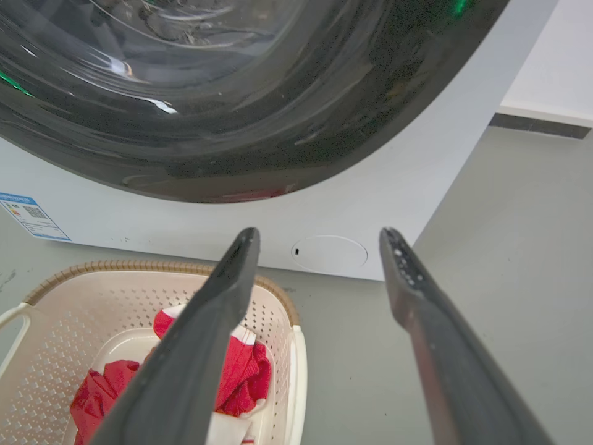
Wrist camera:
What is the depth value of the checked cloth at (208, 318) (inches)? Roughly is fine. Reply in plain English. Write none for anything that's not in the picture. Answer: none
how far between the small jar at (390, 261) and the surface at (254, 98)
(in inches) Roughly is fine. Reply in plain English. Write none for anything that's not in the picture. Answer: none
I want the one farther from the camera, the surface at (24, 50) or the surface at (169, 252). Reply in plain English. Answer: My answer is the surface at (169, 252).
Point to the basket, then give the depth in inches. Write none for anything that's not in the picture. Answer: (81, 321), 16 inches
